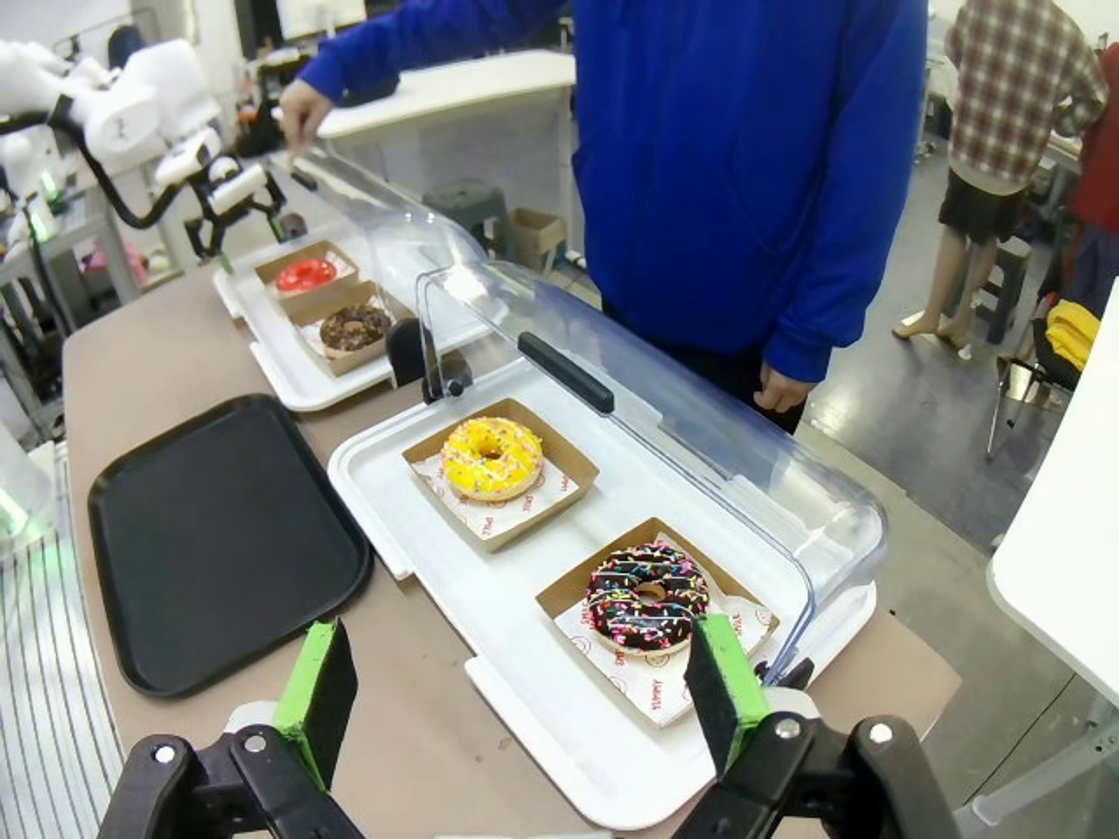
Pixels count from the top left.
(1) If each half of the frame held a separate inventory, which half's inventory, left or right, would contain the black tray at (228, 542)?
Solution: left
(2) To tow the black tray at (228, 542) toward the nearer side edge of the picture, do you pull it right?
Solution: no
